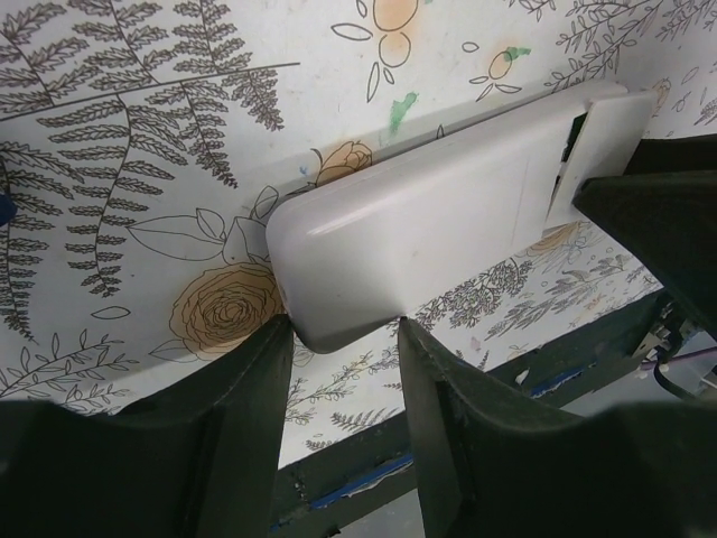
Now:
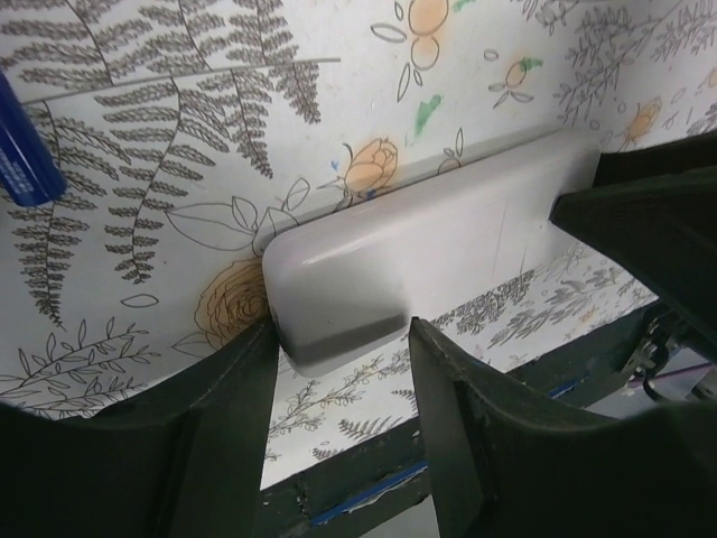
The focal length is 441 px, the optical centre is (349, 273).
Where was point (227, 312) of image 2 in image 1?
[203, 318]
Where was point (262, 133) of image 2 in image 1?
[221, 144]
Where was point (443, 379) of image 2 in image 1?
on the gripper
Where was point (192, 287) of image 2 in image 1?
[163, 297]
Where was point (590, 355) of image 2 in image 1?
[598, 341]
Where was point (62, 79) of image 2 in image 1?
[0, 103]
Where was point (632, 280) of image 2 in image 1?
[642, 267]
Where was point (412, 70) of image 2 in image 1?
[382, 68]
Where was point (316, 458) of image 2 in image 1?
[310, 450]
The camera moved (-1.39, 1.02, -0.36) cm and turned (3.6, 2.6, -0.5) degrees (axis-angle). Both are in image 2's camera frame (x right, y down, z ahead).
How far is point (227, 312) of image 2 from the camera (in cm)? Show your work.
Match in image 1: (203, 318)
Lens distortion: small
With the camera's turn undone = (203, 318) rotated by (-3.6, -2.6, 0.5) degrees = (179, 346)
Disparity in x = 179 - 227 = -48 px
Pixels from centre = 179 - 349 = -170 px
Depth = (focal length * move right - pixels from centre * move ahead) / disparity = (441 * (-1.39) - (-170) * (-0.36)) / (-48) = (-612.99 - 61.2) / (-48) = -674.19 / (-48) = 14.0 cm
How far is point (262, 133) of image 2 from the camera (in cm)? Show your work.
Match in image 1: (221, 144)
Lens distortion: small
With the camera's turn undone = (221, 144) rotated by (-3.6, -2.6, 0.5) degrees = (202, 171)
Disparity in x = 202 - 262 = -60 px
Pixels from centre = 202 - 349 = -147 px
Depth = (focal length * move right - pixels from centre * move ahead) / disparity = (441 * (-1.39) - (-147) * (-0.36)) / (-60) = (-612.99 - 52.92) / (-60) = -665.91 / (-60) = 11.1 cm
